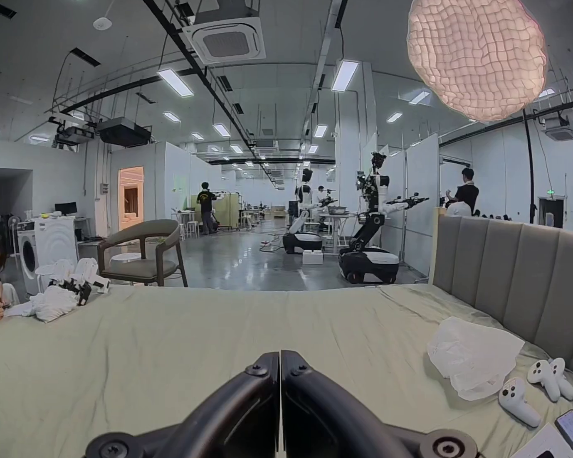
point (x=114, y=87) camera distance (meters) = 4.69
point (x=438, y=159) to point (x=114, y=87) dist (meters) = 7.61
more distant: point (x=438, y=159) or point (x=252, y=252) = point (x=252, y=252)
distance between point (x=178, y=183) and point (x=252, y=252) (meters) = 4.25
